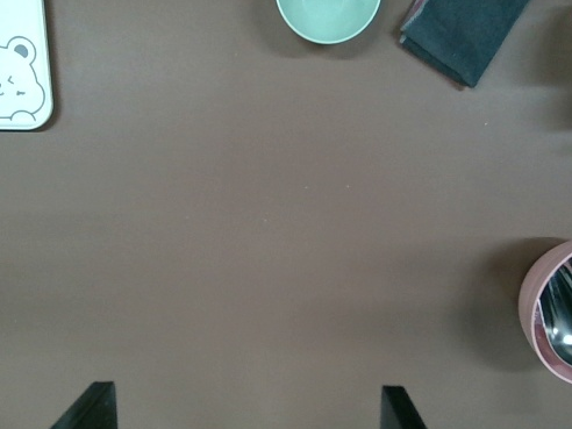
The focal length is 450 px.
point (310, 273) z distance from camera: 24.2 in.
camera-to-point (161, 274) distance: 24.0 in.
point (161, 274) distance from point (307, 420): 11.9 in.
point (7, 71) distance from viewpoint: 21.9 in.
point (106, 126) z-depth: 22.7 in.
viewer distance to point (527, 323): 22.0 in.
measured depth of point (307, 420): 25.6 in.
depth to point (417, 41): 21.8 in.
